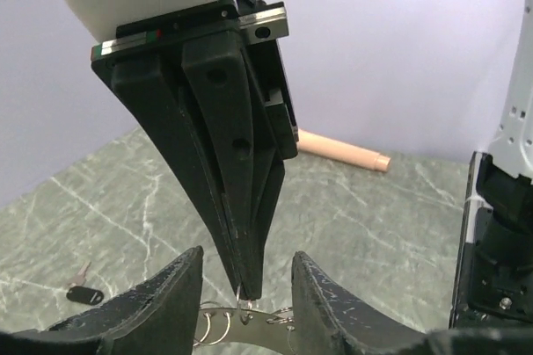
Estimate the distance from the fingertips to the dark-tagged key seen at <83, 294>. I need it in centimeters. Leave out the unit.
40.2
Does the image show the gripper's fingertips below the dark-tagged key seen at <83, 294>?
no
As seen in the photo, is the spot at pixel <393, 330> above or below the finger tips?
below
